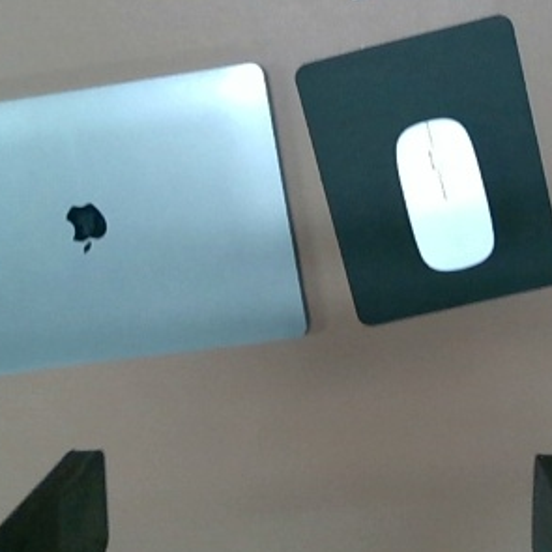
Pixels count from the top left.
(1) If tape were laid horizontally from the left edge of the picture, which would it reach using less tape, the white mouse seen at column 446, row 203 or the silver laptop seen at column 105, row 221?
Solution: the silver laptop
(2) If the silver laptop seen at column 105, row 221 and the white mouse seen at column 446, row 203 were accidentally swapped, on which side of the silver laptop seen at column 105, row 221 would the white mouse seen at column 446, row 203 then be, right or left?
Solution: left
